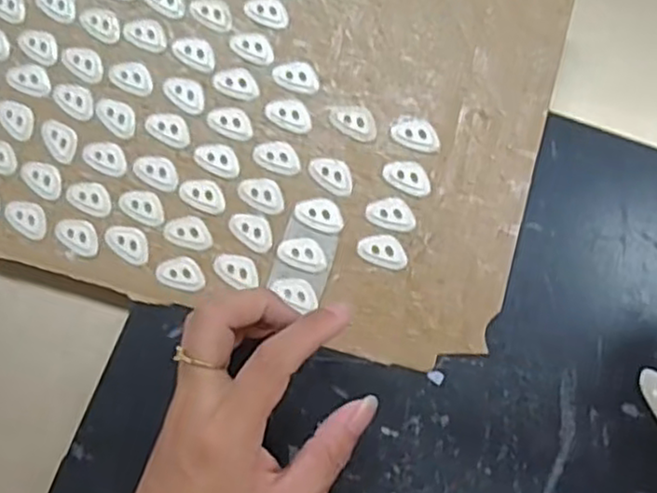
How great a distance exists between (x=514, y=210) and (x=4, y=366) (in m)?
0.290

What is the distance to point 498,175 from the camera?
36.5 centimetres

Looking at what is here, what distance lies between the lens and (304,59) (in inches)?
14.73

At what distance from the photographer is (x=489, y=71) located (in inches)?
14.60

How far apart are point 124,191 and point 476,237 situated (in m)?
0.187

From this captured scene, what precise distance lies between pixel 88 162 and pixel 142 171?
0.097 feet

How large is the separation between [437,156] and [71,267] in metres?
0.203

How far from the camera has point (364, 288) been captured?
362mm

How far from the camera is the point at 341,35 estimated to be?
0.374 metres

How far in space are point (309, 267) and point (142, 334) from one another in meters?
0.095

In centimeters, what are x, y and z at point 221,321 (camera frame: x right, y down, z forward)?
(-4.6, 3.2, 30.2)

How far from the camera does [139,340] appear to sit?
1.199ft

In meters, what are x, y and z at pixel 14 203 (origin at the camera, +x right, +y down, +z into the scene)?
(-0.169, -0.023, 0.373)

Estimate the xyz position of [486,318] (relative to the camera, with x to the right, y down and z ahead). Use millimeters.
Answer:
(81, 36, 359)

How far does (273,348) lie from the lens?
0.287 m

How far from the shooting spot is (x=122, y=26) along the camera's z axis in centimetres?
37.6

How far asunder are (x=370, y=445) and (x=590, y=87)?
0.804ft

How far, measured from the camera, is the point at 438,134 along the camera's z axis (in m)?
0.367
